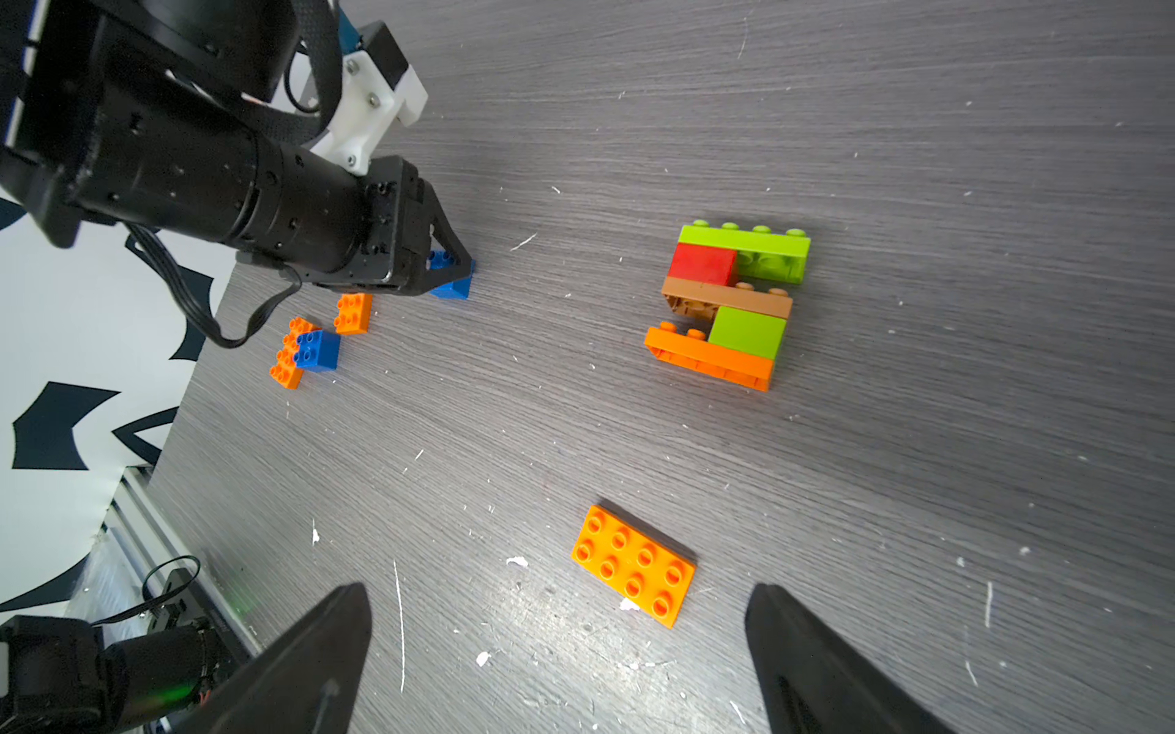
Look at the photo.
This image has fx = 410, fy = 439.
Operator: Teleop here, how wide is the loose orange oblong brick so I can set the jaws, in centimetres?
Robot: 3.4 centimeters
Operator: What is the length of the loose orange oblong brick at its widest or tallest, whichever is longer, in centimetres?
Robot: 6.4 centimeters
